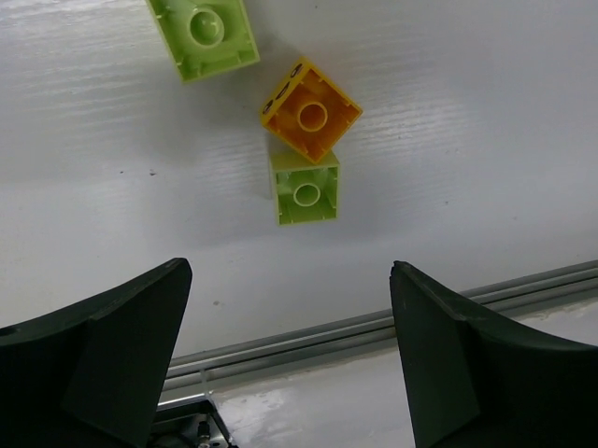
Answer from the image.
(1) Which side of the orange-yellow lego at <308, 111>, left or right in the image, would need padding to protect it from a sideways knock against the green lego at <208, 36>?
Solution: left
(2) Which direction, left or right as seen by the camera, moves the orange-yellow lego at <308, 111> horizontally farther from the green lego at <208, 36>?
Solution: right
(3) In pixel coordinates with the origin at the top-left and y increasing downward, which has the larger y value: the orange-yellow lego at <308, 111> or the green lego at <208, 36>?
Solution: the orange-yellow lego
